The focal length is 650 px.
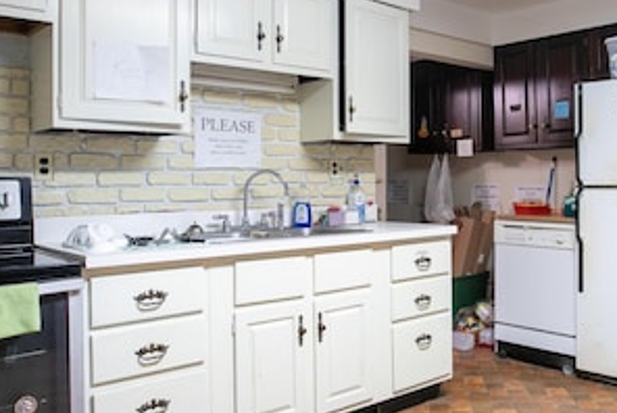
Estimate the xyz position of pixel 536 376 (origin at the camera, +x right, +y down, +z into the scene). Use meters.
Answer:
(1.35, 1.00, 3.69)

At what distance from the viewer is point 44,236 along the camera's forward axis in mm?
2829

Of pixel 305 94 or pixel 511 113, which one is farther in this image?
pixel 511 113

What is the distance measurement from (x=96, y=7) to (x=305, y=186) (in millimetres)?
1397

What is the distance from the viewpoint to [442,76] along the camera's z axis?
16.4 ft

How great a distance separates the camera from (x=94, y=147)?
2.95 metres

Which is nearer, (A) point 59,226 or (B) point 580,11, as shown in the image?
(A) point 59,226

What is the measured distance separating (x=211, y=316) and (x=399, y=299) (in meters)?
1.01

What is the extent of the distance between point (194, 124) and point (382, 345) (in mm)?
1390

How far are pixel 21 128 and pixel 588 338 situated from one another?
3044 mm

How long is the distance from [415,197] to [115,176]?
3.12 m

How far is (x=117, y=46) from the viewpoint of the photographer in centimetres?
271

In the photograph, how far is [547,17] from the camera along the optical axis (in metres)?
4.22

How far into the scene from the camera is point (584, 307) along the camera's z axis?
11.7 feet

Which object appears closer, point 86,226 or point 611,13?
point 86,226

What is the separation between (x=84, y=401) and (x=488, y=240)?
3.34m

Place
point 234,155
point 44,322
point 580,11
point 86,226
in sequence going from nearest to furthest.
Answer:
point 44,322 < point 86,226 < point 234,155 < point 580,11

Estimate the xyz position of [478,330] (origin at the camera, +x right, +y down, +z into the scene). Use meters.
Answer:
(1.20, 0.87, 4.45)

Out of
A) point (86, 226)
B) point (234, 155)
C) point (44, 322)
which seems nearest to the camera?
point (44, 322)

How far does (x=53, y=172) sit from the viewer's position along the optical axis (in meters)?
2.86

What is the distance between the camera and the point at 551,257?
12.5 ft

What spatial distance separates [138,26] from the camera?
9.04 feet

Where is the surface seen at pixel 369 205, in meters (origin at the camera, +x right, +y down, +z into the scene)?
(0.38, -0.01, 3.80)
